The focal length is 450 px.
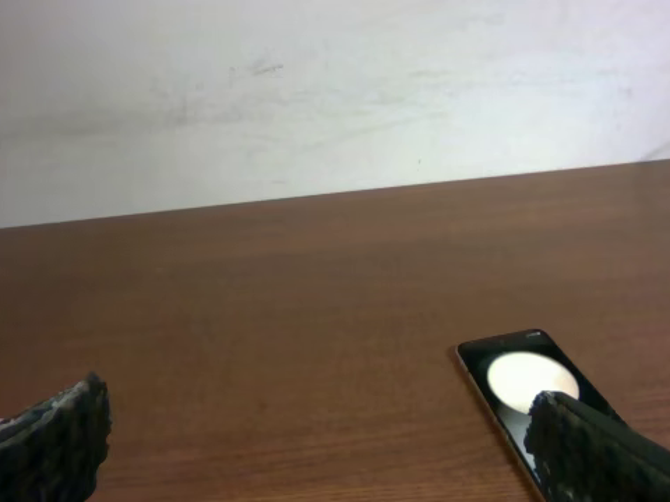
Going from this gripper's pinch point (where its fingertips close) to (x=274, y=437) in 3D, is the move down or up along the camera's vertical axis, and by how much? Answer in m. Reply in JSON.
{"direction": "down", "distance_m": 0.087}

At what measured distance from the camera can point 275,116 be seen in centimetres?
58.1

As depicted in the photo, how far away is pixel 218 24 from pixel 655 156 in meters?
0.606

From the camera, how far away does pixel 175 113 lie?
573 mm

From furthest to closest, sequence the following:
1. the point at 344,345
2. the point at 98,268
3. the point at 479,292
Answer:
the point at 98,268 > the point at 479,292 > the point at 344,345

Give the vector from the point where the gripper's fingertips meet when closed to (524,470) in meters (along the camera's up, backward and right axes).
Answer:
(-0.091, -0.162, 0.110)

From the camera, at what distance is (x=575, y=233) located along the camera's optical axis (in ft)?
1.588

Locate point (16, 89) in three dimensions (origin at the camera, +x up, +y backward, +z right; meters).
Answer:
(0.199, -0.548, -0.394)

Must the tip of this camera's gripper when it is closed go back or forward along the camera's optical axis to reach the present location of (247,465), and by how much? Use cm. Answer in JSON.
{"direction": "forward", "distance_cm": 18.1}

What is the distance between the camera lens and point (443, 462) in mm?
266

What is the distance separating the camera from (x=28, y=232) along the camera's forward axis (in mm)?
616

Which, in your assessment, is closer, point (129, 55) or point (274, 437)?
point (274, 437)

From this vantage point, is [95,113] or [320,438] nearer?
[320,438]

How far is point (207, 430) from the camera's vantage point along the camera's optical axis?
0.994 feet

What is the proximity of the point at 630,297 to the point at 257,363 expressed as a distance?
1.036 feet

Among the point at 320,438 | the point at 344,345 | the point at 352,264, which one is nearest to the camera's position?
the point at 320,438

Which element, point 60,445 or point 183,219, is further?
point 183,219

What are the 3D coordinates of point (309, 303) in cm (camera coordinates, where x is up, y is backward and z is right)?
(-4.8, -41.8, -2.4)

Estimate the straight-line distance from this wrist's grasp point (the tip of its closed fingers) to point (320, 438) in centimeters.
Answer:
21.1

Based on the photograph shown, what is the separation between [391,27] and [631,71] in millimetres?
313

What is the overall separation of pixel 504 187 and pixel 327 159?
0.779ft

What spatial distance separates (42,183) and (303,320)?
45.3 cm

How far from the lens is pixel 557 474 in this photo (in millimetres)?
90

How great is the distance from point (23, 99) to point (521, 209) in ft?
2.054

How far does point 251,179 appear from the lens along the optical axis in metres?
0.620

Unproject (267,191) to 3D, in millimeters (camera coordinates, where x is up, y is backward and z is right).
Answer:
(82, -629, -94)

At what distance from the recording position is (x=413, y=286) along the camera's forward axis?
42.5 cm
